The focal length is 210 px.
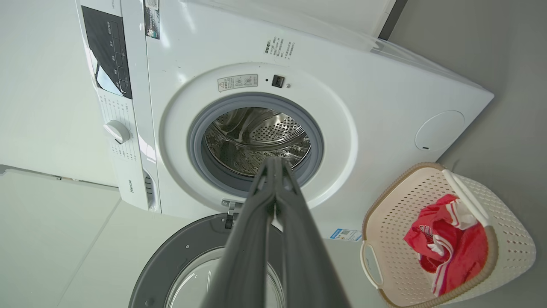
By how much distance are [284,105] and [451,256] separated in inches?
18.06

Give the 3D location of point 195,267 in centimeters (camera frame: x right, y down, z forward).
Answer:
(-19.8, 30.1, 54.7)

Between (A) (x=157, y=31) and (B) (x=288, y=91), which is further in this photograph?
(B) (x=288, y=91)

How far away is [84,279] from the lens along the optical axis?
110.4 cm

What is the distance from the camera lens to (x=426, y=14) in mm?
690

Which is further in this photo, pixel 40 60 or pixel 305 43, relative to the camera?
pixel 40 60

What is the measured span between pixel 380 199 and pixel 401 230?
0.135 m

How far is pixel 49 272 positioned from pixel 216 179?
1315 mm

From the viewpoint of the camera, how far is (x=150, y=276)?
0.522 metres

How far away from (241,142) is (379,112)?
0.661 m

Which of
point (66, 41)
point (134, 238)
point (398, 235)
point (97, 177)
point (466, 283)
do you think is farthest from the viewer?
point (97, 177)

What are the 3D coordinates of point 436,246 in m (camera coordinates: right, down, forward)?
(0.327, 0.186, 0.404)

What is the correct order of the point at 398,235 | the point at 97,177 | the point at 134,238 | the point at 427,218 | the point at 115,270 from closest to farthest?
the point at 427,218 → the point at 398,235 → the point at 115,270 → the point at 134,238 → the point at 97,177

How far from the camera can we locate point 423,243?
0.484m

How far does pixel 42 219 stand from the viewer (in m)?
1.320

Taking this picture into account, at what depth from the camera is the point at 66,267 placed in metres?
1.130

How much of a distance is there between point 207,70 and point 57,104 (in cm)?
143.5

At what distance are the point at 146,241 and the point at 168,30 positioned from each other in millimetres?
1401

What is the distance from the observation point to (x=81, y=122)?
1.287 meters

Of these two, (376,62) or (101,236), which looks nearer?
(376,62)

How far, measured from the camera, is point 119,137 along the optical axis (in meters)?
0.474

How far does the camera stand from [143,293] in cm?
50.4

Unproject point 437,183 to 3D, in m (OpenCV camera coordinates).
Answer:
(0.390, 0.072, 0.482)
